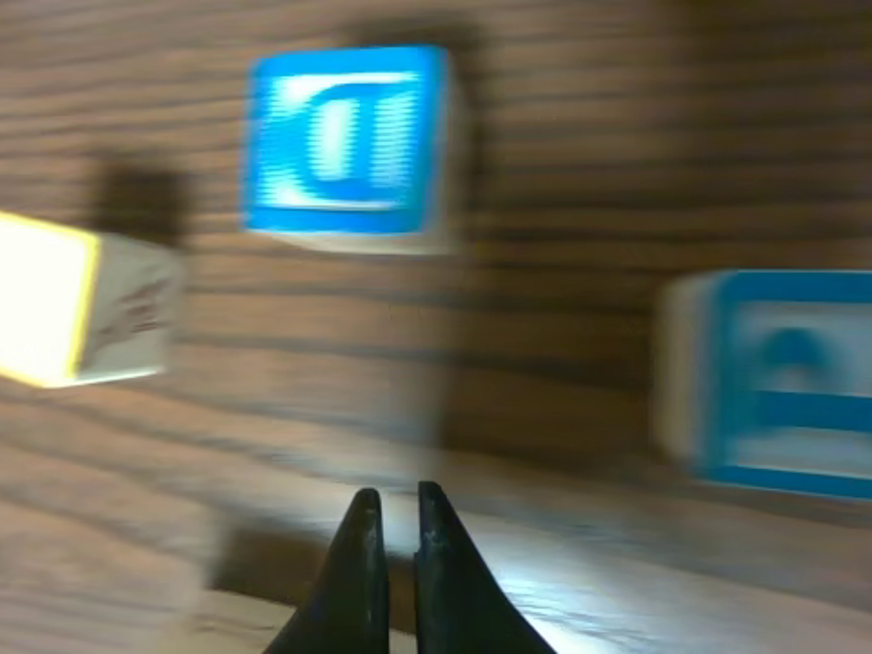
Prompt: Does the pale picture cube near (68, 291) appear on the right-hand side relative to the gripper?
Response: Nope

Prompt: What's the tool-frame vertical offset between the gripper's line and the pale picture cube near (68, 291) (inches)? Use signs: + is up.
Response: +1.2

Prompt: Where along the depth axis is the pale picture cube near (68, 291), counting from the camera (inches)?
Response: 4.4

